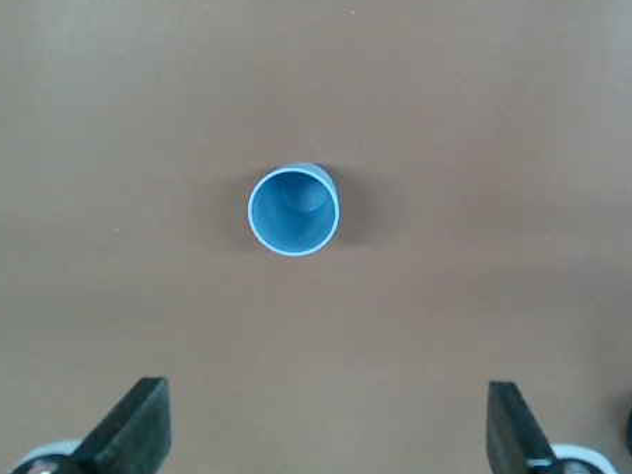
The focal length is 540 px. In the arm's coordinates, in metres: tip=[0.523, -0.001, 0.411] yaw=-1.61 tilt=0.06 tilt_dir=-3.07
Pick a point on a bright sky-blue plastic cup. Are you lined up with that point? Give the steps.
Bright sky-blue plastic cup: at (292, 205)
Where the gripper would land: (352, 183)
Gap right in the image ≈ -0.062 m
Gap up in the image ≈ -0.021 m
Image right, in the arm's axes = (cos(yaw), sin(yaw)) = (cos(-1.61), sin(-1.61)) = (-0.039, -0.999)
Image up, in the arm's axes = (-sin(yaw), cos(yaw)) = (0.999, -0.039)
Move = gap right × image right + gap up × image up = -0.062 × (-0.039, -0.999) + (-0.021) × (0.999, -0.039) = (-0.019, 0.063) m
New position = tip + move = (0.523, -0.001) + (-0.019, 0.063) = (0.504, 0.062) m
Length of the move = √((-0.019)² + 0.063²) = 0.066 m
Lined up (within 0.02 m)? 0.066 ≥ 0.02, so no
